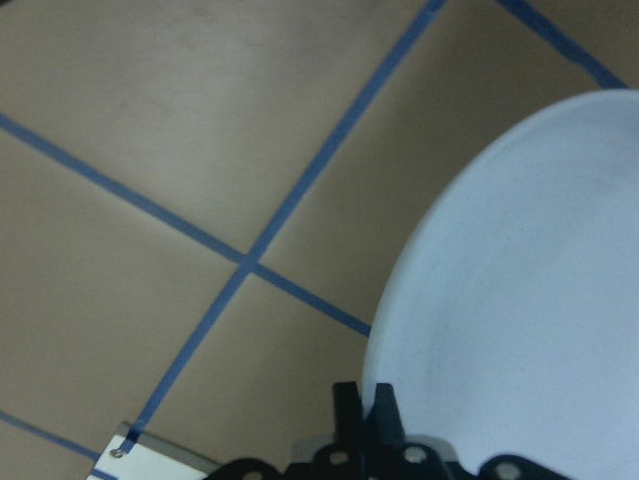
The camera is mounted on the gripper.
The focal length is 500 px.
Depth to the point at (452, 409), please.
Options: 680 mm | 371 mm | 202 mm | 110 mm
202 mm
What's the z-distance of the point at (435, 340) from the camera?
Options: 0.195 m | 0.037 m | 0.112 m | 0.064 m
0.195 m
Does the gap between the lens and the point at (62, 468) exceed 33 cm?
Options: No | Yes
Yes
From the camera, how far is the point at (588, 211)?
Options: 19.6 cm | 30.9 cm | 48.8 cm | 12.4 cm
19.6 cm
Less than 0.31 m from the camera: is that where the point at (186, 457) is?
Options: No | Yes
No
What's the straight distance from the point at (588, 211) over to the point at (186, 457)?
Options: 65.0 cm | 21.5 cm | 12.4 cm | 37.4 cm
37.4 cm
